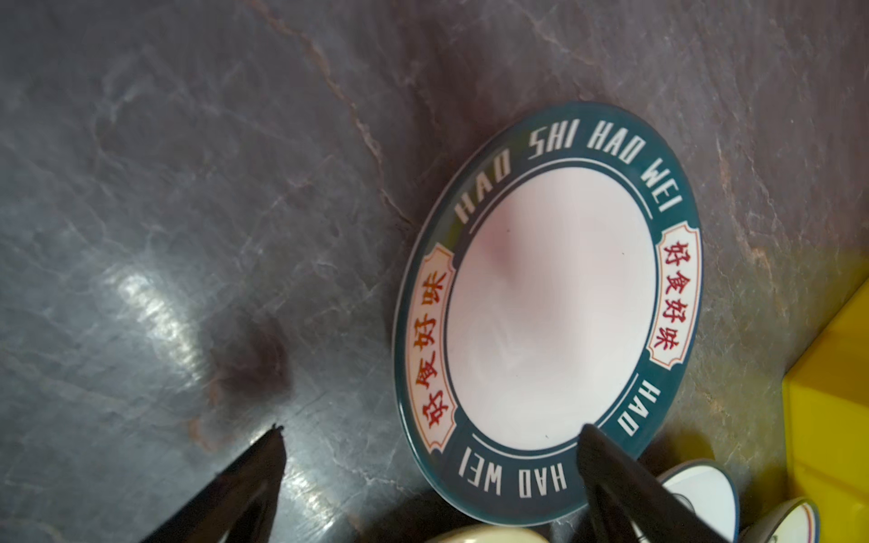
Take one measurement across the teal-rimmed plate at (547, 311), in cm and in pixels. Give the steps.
Actual size: about 17.9 cm
Edge pixels: (480, 520), (614, 106)
Size in the image = sqrt((614 - 480)^2 + (520 - 106)^2) = 435 px
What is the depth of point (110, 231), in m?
0.087
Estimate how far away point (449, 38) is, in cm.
11.7
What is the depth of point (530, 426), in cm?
15.8
